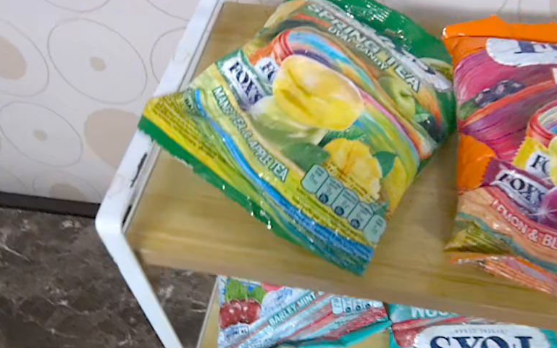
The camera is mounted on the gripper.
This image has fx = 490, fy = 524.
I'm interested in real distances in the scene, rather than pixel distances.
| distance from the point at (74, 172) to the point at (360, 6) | 501 millimeters. |
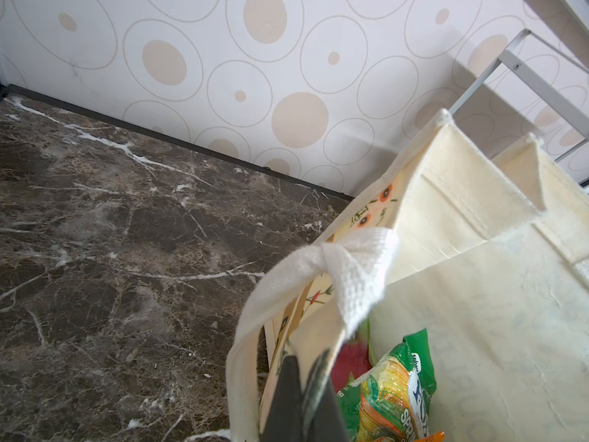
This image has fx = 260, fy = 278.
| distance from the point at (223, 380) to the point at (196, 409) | 34 millimeters. |
